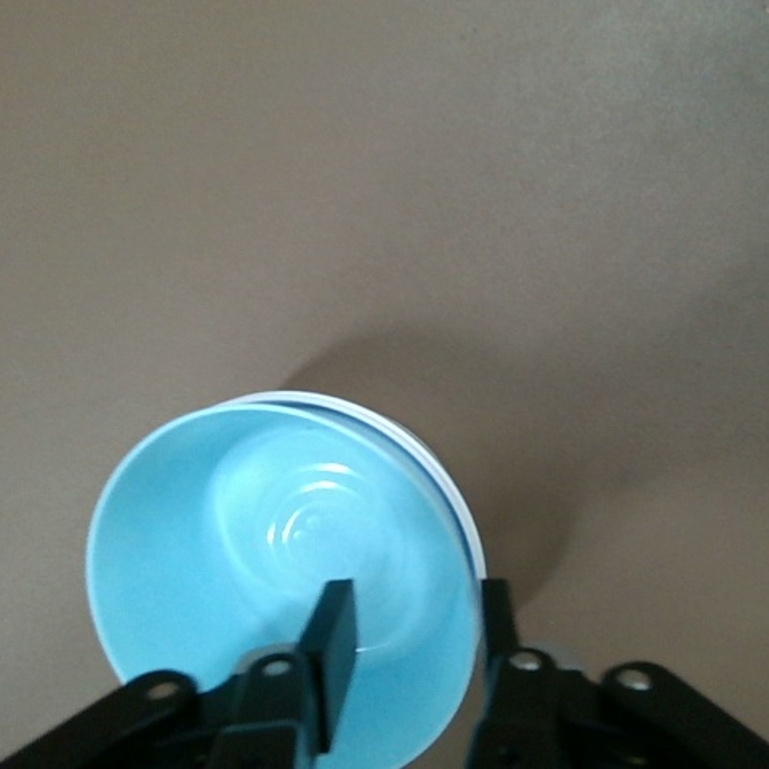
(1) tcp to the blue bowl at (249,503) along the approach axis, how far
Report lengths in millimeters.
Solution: about 46 mm
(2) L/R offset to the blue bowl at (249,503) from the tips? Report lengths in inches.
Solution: 2 in to the left
